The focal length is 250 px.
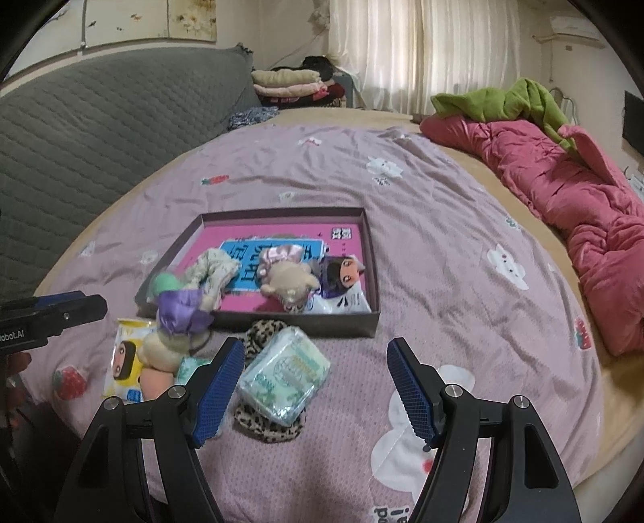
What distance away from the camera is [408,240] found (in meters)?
0.367

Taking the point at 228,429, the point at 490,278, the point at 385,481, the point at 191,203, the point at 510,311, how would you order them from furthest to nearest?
the point at 191,203
the point at 490,278
the point at 510,311
the point at 228,429
the point at 385,481

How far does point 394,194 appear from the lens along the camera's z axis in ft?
1.529

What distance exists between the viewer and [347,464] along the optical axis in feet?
0.537

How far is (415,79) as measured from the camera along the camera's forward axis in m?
1.856

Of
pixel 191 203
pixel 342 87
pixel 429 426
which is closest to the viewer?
pixel 429 426

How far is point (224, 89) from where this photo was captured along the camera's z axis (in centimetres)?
107.0

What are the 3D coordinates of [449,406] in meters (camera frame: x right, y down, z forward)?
(0.043, 0.043, 0.065)

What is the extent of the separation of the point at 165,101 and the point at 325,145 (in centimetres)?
72.9

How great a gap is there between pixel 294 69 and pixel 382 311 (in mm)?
2375

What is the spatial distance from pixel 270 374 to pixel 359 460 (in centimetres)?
10.8

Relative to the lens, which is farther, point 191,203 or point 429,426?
point 191,203

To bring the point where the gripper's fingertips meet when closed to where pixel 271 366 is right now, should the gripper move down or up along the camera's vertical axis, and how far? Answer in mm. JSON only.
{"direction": "down", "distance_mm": 37}

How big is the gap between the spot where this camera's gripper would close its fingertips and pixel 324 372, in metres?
0.095

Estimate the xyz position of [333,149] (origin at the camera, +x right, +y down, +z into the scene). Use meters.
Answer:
(0.048, -0.382, 0.683)

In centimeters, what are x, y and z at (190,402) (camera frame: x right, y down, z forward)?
(-4.2, 4.2, 6.7)

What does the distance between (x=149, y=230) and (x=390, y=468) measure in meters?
0.558

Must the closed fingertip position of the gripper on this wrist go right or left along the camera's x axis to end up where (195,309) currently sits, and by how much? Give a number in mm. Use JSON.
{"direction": "left", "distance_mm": 117}

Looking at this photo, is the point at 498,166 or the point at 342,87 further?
the point at 342,87

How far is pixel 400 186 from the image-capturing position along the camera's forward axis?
49.4cm

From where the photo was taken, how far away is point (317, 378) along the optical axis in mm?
202

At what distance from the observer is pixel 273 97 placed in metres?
1.512

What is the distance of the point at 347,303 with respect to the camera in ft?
0.815

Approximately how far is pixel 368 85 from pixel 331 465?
2950 mm

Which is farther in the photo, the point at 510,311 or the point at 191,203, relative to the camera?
the point at 191,203

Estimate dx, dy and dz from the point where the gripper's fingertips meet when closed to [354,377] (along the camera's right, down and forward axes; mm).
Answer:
(34, 61, 93)

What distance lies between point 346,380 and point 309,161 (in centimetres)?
56.2
